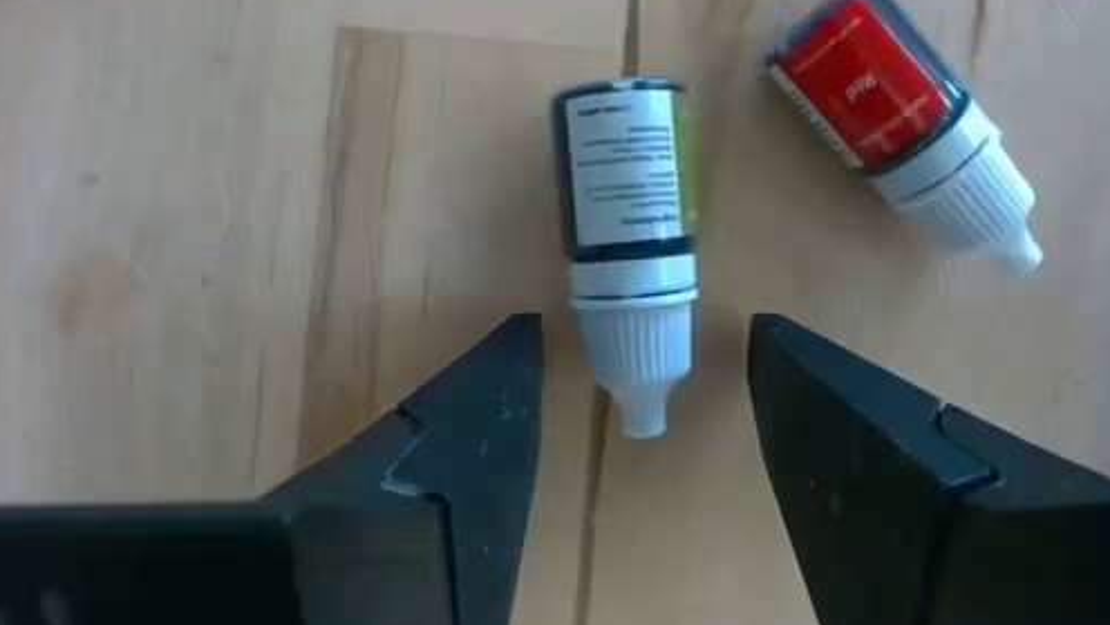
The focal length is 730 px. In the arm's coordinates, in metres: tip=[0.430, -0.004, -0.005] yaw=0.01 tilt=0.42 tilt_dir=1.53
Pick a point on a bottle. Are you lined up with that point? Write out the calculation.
Bottle: pixel (623, 122)
Going straight down, the gripper lands at: (665, 355)
Gap right in the image ≈ -0.008 m
Gap up in the image ≈ 0.031 m
Image right, in the arm's axes = (cos(yaw), sin(yaw)) = (cos(0.01), sin(0.01)) = (1.000, 0.010)
Image up, in the arm's axes = (-sin(yaw), cos(yaw)) = (-0.010, 1.000)
Move = gap right × image right + gap up × image up = -0.008 × (1.000, 0.010) + 0.031 × (-0.010, 1.000) = (-0.008, 0.031) m
New position = tip + move = (0.430, -0.004) + (-0.008, 0.031) = (0.422, 0.027) m
Length of the move = √((-0.008)² + 0.031²) = 0.032 m
Lined up (within 0.02 m)? 0.032 ≥ 0.02, so no
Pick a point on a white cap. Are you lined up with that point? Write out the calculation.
White cap: pixel (961, 189)
Going straight down, the gripper lands at: (665, 355)
Gap right in the image ≈ 0.038 m
Gap up in the image ≈ 0.024 m
Image right, in the arm's axes = (cos(yaw), sin(yaw)) = (cos(0.01), sin(0.01)) = (1.000, 0.010)
Image up, in the arm's axes = (-sin(yaw), cos(yaw)) = (-0.010, 1.000)
Move = gap right × image right + gap up × image up = 0.038 × (1.000, 0.010) + 0.024 × (-0.010, 1.000) = (0.038, 0.024) m
New position = tip + move = (0.430, -0.004) + (0.038, 0.024) = (0.468, 0.020) m
Length of the move = √(0.038² + 0.024²) = 0.045 m
Lined up (within 0.02 m)? 0.045 ≥ 0.02, so no
